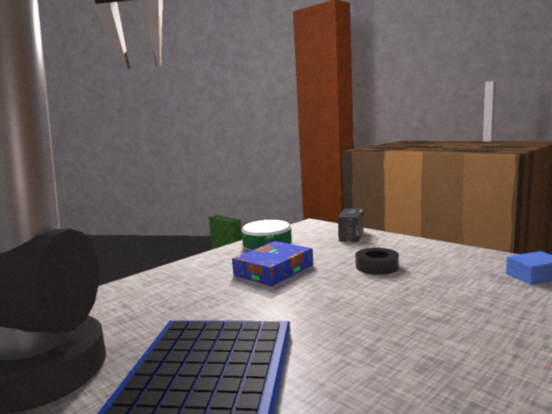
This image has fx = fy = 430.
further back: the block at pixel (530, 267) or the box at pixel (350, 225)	The box
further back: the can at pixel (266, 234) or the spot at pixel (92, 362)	The can at pixel (266, 234)
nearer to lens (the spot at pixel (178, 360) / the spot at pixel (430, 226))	The spot at pixel (178, 360)
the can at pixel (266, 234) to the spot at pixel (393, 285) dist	22.9 cm
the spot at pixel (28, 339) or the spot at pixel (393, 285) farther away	The spot at pixel (393, 285)
